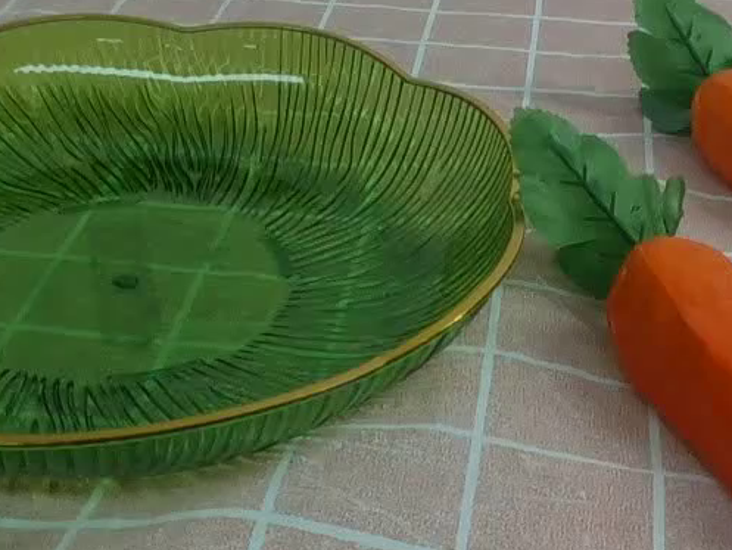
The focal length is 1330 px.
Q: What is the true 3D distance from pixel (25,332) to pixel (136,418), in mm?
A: 58 millimetres.
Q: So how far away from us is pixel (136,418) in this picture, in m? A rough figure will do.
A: 0.37 metres.
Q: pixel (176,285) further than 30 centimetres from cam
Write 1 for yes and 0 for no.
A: 1
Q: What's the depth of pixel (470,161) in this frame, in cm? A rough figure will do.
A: 43 centimetres.
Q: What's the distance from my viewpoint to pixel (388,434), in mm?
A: 361 millimetres.
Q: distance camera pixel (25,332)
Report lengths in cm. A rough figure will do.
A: 40 centimetres.
